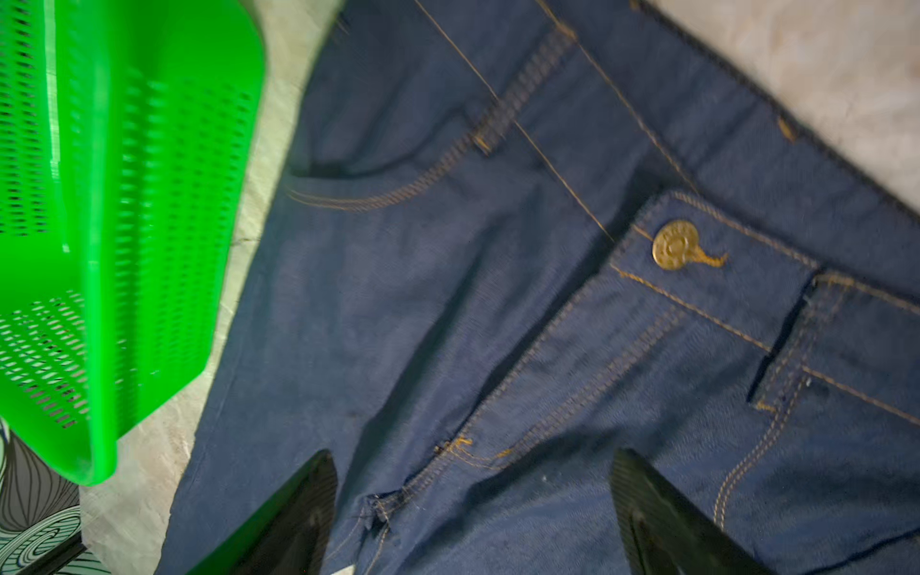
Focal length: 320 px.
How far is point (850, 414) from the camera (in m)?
0.15
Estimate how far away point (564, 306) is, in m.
0.18
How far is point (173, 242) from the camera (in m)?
0.20
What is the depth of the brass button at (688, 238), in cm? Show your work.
True span ≈ 1.8 cm
Endpoints: (687, 221), (690, 262)
Span in pixels = √((690 − 687)² + (262 − 221)²) = 41 px
Depth = focal length × true span ÷ span in pixels = 320 × 1.8 ÷ 41 = 14.0 cm
